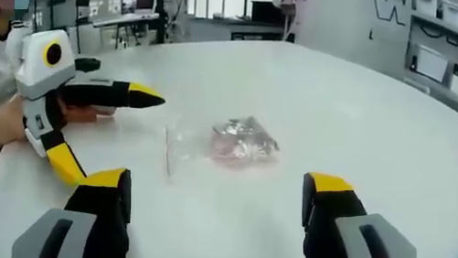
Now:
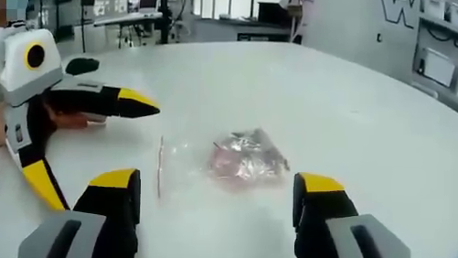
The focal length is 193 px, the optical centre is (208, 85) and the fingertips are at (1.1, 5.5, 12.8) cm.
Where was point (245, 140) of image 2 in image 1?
[240, 125]
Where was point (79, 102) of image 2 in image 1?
[92, 95]
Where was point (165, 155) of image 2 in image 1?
[170, 140]
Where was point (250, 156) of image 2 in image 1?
[244, 139]
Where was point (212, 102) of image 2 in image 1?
[210, 95]
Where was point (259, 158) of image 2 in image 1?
[252, 140]
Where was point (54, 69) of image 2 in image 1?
[68, 66]
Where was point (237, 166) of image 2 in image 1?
[233, 148]
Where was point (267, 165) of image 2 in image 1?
[259, 145]
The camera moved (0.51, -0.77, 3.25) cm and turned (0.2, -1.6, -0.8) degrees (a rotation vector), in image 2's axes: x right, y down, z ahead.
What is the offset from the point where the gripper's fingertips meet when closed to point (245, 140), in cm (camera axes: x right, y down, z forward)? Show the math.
Match in image 1: (240, 125)
Lens distortion: too large to triangulate
Estimated depth ≈ 20.0 cm
Right of the camera ≈ 4.0 cm
Down from the camera ≈ 6.0 cm
Offset = (right, down, depth) − fingertips = (4.0, 6.0, 20.0) − (1.1, 5.5, 12.8) = (2.9, 0.5, 7.2) cm
Between the fingers? no
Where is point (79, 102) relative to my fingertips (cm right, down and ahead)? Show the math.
Match in image 1: (92, 95)
Lens distortion: too large to triangulate
Estimated depth ≈ 18.0 cm
Right of the camera ≈ -14.4 cm
Down from the camera ≈ 1.9 cm
Offset = (right, down, depth) − fingertips = (-14.4, 1.9, 18.0) − (1.1, 5.5, 12.8) = (-15.5, -3.6, 5.2) cm
Between the fingers? no
